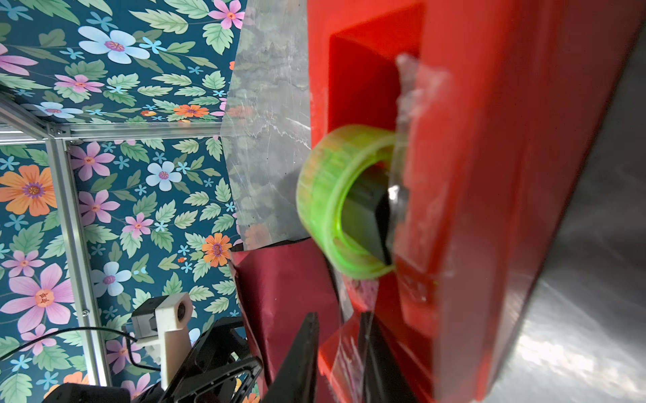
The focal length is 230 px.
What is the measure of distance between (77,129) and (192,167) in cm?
26.4

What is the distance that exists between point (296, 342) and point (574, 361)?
99 mm

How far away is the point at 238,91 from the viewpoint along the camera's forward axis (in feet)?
1.416

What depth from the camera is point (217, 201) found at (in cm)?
77.3

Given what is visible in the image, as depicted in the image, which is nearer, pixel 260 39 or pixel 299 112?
pixel 299 112

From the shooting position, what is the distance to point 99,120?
0.589 m

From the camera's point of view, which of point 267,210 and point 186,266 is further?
point 186,266

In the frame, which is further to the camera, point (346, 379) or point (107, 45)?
point (107, 45)

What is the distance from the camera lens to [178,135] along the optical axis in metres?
0.716

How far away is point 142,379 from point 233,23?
891 mm

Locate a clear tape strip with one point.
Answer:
(352,352)

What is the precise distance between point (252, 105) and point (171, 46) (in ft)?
0.679

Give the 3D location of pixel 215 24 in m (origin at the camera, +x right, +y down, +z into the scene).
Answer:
(-0.207, -0.270, 0.378)

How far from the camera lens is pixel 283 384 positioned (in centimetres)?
5.9

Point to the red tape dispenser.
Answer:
(490, 175)

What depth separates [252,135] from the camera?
39.8 centimetres

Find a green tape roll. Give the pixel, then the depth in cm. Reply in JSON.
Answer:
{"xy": [321, 195], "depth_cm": 5.6}

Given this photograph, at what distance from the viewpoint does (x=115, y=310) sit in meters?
0.621

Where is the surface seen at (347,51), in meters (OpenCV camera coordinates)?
(0.003, -0.038, 0.063)

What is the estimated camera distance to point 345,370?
0.307 feet
